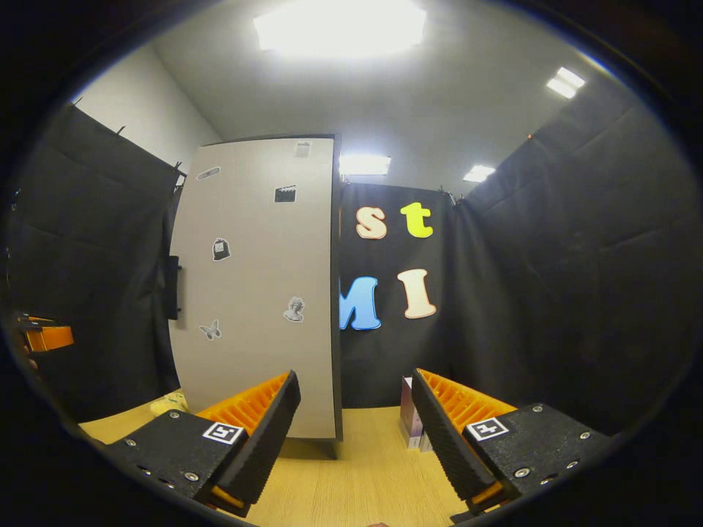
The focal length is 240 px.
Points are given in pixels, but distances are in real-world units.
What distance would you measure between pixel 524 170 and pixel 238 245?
105.7cm

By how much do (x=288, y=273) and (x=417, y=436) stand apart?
0.559m

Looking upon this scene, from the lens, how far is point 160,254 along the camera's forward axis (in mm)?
993

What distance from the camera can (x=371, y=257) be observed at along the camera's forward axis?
1223 mm

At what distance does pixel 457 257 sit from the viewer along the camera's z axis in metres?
1.188

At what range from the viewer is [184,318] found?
393 mm

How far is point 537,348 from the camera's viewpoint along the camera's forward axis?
0.598 meters

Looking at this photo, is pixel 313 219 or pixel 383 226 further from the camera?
pixel 383 226

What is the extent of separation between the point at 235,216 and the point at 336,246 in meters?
0.216

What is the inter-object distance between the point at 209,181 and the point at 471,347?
46.17 inches

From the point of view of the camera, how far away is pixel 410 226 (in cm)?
133.0

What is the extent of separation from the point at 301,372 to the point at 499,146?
10.087ft

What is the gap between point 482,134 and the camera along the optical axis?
1.938m

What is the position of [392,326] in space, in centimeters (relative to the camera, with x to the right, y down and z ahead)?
(19.7, 34.1, 106.6)

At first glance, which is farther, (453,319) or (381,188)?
(381,188)

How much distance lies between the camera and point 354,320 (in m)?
1.073

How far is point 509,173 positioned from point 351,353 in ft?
3.899

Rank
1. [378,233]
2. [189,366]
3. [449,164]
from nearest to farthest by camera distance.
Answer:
1. [189,366]
2. [378,233]
3. [449,164]

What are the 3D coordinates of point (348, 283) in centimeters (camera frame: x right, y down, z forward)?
(-1.6, 11.2, 115.0)

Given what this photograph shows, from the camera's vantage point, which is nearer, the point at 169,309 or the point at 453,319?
the point at 169,309

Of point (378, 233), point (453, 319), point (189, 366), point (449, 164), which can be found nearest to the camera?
point (189, 366)

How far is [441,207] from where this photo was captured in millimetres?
1412

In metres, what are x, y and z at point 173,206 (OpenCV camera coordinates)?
(-1.082, -0.400, 1.081)
